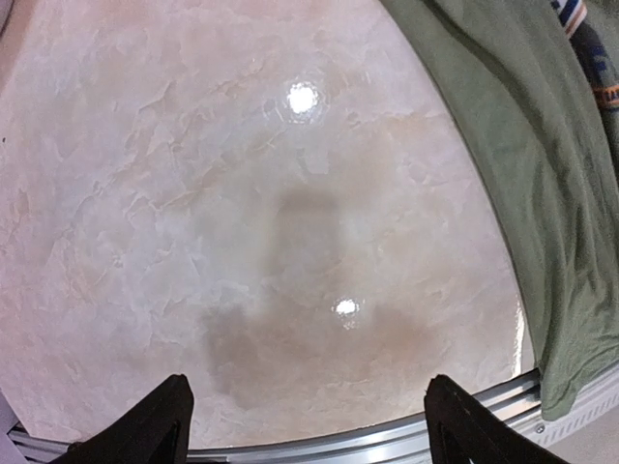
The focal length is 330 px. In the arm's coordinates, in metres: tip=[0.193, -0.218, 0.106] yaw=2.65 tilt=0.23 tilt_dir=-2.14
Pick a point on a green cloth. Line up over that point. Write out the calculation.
Green cloth: at (499, 57)
Going straight down, the gripper lands at: (305, 280)
Offset right in the picture ≈ 0.121 m
Offset up in the picture ≈ 0.142 m
Picture right, in the arm's axes = (cos(yaw), sin(yaw)) = (cos(2.65), sin(2.65)) = (-0.882, 0.472)
Picture up, in the arm's axes = (-sin(yaw), cos(yaw)) = (-0.472, -0.882)
Move = offset right × picture right + offset up × picture up = 0.121 × (-0.882, 0.472) + 0.142 × (-0.472, -0.882) = (-0.174, -0.068) m
Target = tip + move = (0.193, -0.218) + (-0.174, -0.068) = (0.019, -0.286) m
Distance to move = √((-0.174)² + (-0.068)²) = 0.187 m
Lined up before moving (within 0.02 m)? 0.187 ≥ 0.02, so no
